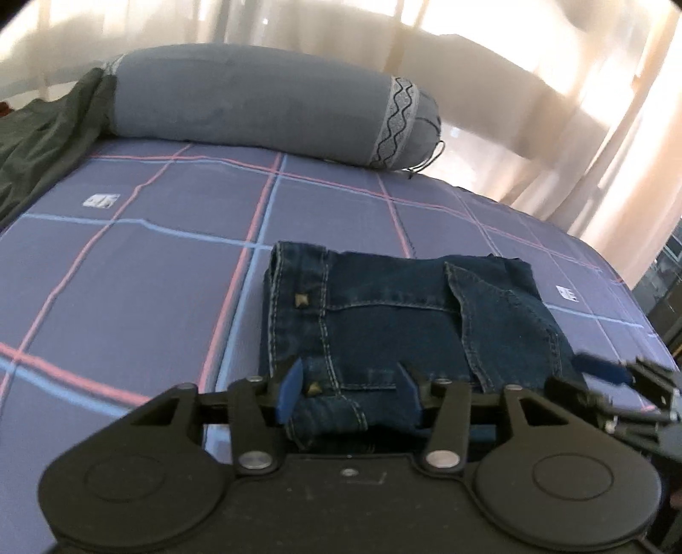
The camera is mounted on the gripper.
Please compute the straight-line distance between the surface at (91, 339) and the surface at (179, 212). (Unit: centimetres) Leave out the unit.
16.1
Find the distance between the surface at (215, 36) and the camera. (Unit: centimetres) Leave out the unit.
38.9
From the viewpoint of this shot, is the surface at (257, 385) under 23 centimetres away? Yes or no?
yes
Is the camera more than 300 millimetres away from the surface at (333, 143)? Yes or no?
yes
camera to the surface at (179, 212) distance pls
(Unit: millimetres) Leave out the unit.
266
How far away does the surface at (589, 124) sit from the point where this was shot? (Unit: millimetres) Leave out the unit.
448
